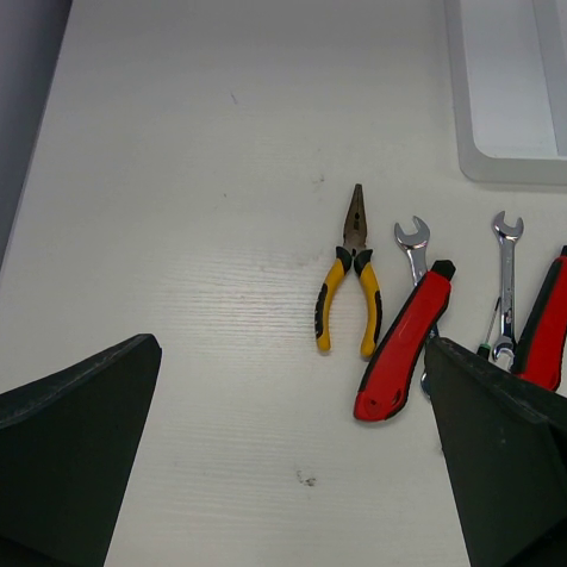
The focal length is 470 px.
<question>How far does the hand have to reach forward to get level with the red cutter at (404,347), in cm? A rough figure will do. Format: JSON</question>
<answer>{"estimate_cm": 12}</answer>
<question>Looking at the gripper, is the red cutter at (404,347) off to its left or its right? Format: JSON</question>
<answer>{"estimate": "right"}</answer>
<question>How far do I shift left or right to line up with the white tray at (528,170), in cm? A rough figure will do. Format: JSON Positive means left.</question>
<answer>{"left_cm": -21}</answer>
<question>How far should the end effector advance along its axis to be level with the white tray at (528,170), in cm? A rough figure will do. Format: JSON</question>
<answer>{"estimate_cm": 28}</answer>
